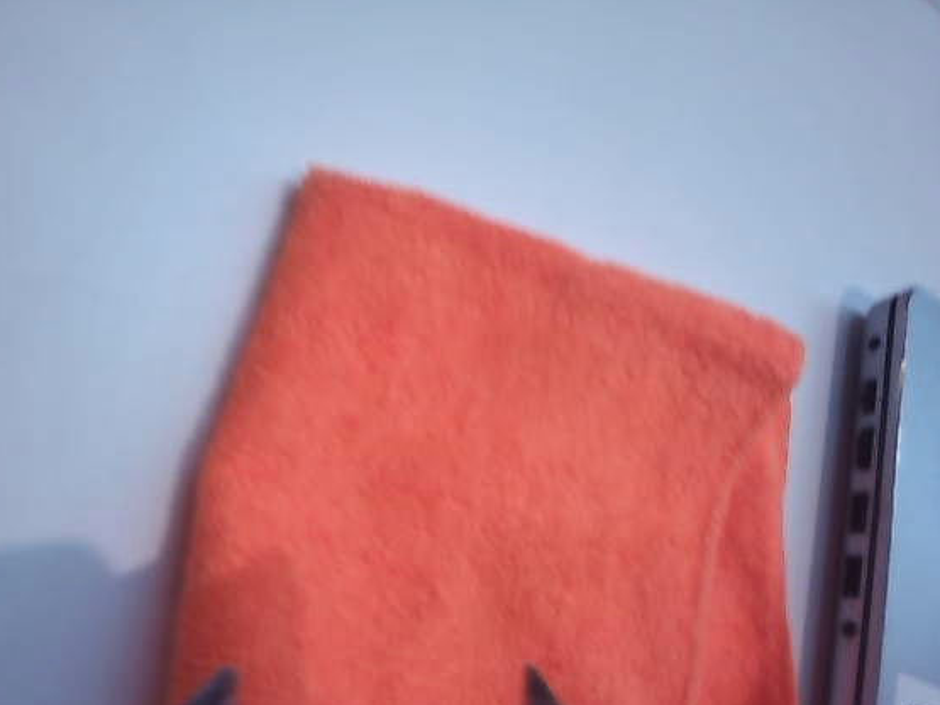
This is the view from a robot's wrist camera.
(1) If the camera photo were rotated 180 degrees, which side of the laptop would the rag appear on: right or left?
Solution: Right.
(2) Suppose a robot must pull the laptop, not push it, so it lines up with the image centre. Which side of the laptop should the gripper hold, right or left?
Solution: Left.
